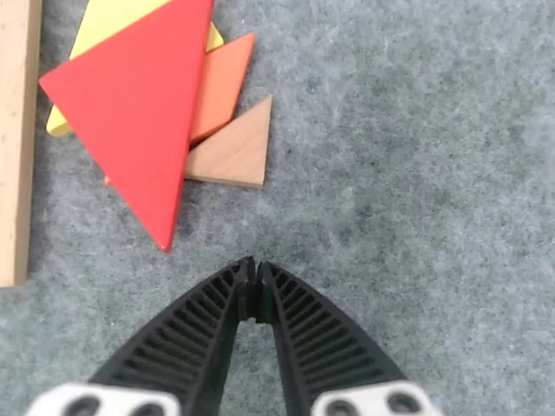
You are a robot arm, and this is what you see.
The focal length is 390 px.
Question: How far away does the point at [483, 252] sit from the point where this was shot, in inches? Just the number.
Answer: 6.0

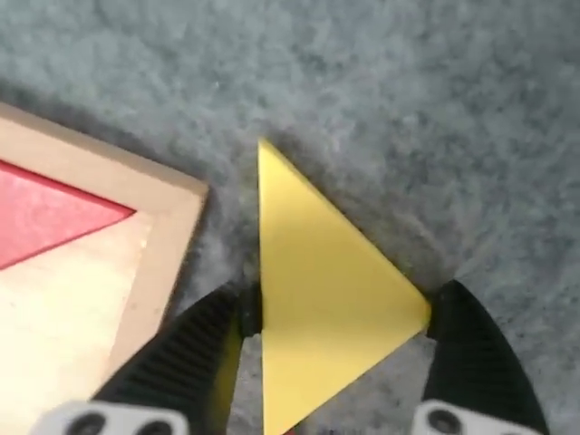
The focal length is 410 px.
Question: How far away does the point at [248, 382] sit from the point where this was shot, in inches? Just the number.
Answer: 5.0

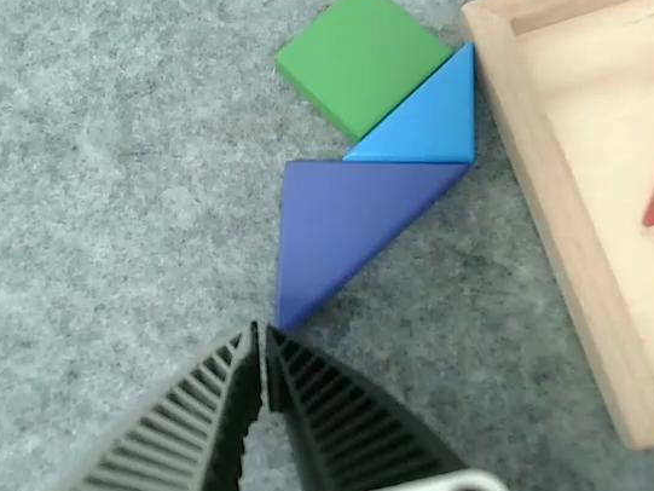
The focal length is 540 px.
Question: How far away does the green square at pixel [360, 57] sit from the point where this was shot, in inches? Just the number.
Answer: 5.9

